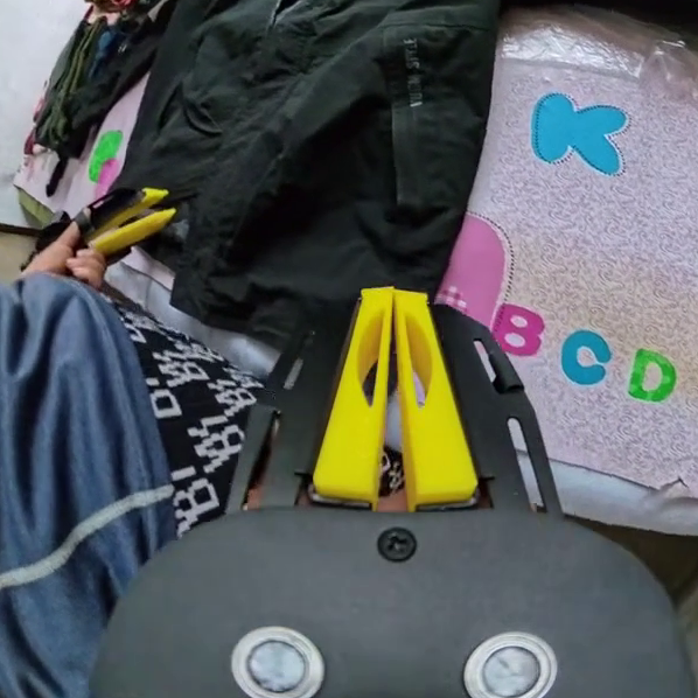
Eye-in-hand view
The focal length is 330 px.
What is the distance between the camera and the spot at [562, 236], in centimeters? 27.0 centimeters
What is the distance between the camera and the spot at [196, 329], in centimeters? 48.9 centimeters
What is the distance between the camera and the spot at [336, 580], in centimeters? 4.6 centimeters
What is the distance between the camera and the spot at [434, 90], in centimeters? 27.2 centimeters
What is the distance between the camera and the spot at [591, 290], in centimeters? 26.1 centimeters
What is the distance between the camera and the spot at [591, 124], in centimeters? 23.3 centimeters
